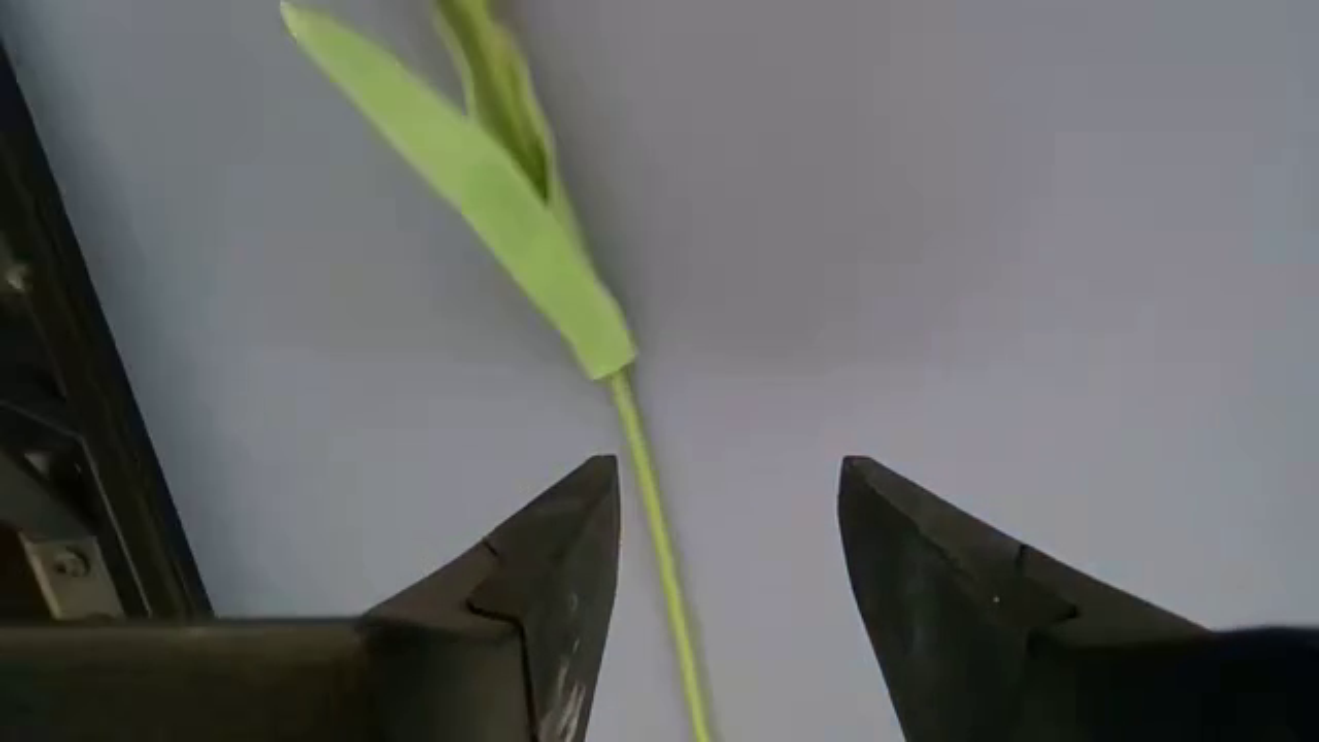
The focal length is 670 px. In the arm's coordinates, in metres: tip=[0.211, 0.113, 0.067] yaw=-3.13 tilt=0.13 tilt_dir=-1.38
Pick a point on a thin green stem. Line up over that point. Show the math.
Thin green stem: pixel (654, 512)
Spot straight below the gripper: (715, 381)
Gap right in the image ≈ -0.016 m
Gap up in the image ≈ -0.039 m
Image right, in the arm's axes = (cos(yaw), sin(yaw)) = (cos(-3.13), sin(-3.13)) = (-1.000, -0.012)
Image up, in the arm's axes = (-sin(yaw), cos(yaw)) = (0.012, -1.000)
Move = gap right × image right + gap up × image up = -0.016 × (-1.000, -0.012) + (-0.039) × (0.012, -1.000) = (0.016, 0.039) m
Target = tip + move = (0.211, 0.113) + (0.016, 0.039) = (0.227, 0.152) m
Distance to move = √(0.016² + 0.039²) = 0.042 m
Lined up already (within 0.02 m)? 0.042 ≥ 0.02, so no
